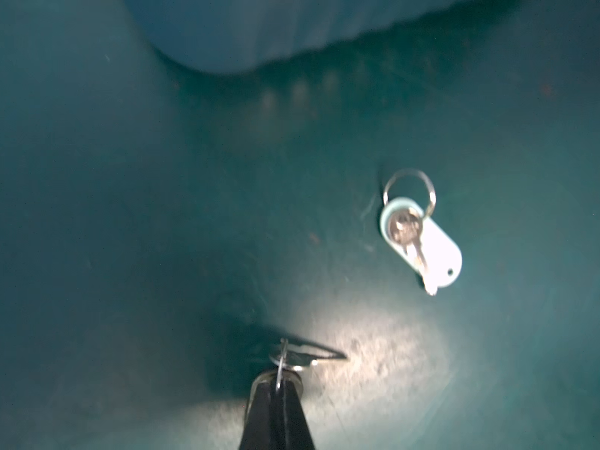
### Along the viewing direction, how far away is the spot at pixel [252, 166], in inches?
4.7

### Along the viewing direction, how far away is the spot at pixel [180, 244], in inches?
4.4

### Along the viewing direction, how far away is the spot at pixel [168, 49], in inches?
4.4

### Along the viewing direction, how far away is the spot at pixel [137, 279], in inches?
4.2

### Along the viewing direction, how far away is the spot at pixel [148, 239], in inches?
4.3

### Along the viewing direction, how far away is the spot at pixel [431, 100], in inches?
5.3

